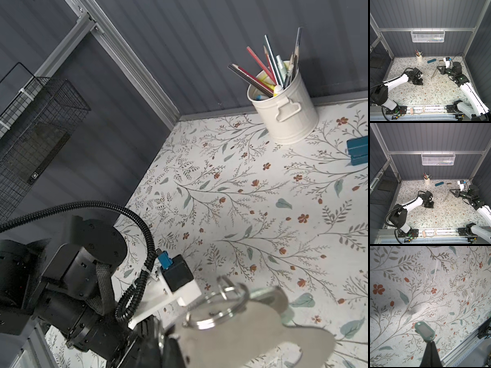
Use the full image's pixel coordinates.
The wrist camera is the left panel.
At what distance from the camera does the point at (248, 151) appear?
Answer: Approximately 63.0 cm
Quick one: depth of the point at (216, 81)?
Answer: Approximately 75.1 cm
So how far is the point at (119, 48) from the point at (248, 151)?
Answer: Approximately 47.9 cm
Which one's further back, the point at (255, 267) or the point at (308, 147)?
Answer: The point at (308, 147)
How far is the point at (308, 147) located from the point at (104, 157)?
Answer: Approximately 55.3 cm
